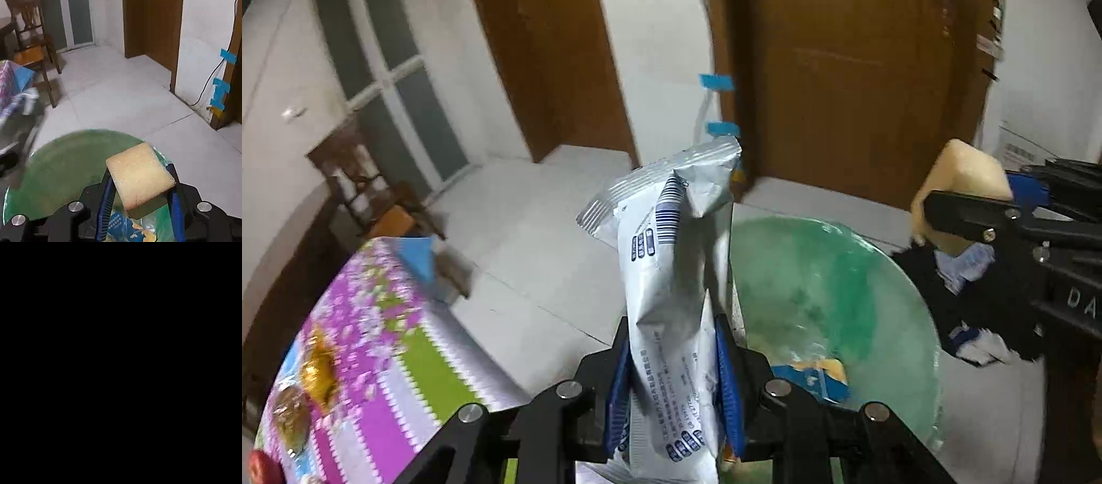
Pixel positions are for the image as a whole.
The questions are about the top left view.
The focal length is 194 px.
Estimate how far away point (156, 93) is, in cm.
167.5
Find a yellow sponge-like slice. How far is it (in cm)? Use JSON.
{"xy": [141, 178], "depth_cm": 9.5}
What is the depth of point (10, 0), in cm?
152.4
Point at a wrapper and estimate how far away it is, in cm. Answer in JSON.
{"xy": [15, 123], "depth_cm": 14.9}
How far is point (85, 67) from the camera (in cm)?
209.1
